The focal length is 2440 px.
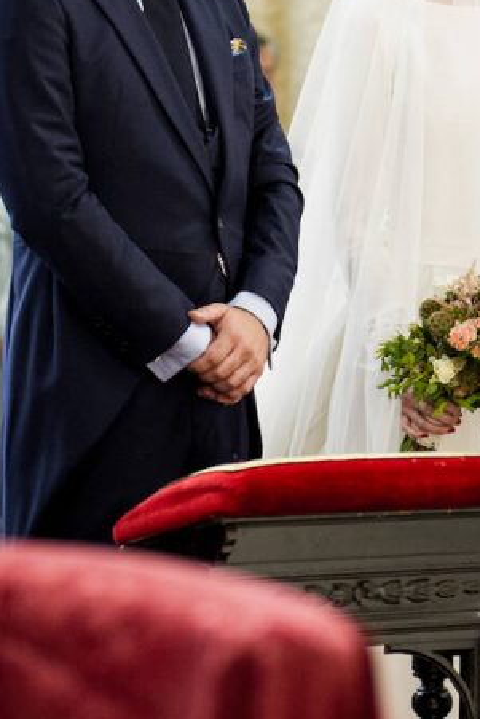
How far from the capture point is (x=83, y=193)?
3410 mm

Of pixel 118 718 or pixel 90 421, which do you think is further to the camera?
pixel 90 421

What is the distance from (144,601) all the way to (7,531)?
2.15 meters

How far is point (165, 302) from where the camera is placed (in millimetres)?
3406

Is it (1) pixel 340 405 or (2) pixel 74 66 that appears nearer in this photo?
(2) pixel 74 66

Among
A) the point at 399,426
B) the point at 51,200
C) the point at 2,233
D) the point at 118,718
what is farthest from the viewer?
the point at 2,233

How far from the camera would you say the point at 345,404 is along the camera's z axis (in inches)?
163

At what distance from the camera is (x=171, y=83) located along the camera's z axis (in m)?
3.57

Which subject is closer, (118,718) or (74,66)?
(118,718)

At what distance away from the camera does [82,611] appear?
148 centimetres

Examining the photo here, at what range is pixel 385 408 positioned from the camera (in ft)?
13.4

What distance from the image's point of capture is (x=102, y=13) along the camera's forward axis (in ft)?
11.6

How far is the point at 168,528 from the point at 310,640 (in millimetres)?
1540

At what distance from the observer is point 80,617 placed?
1.48 m

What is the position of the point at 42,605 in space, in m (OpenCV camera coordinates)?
(-0.12, 0.15, 1.50)

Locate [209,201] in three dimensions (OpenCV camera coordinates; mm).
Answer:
(-45, -234, 3609)

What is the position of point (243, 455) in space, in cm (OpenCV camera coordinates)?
(0, 14, 363)

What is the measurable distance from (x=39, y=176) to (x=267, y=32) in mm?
5315

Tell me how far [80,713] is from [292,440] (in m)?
2.78

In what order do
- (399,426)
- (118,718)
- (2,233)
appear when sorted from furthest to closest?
(2,233) > (399,426) > (118,718)

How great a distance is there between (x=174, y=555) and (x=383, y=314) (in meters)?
1.12

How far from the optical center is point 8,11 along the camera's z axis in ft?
11.3

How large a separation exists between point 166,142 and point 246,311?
0.90ft
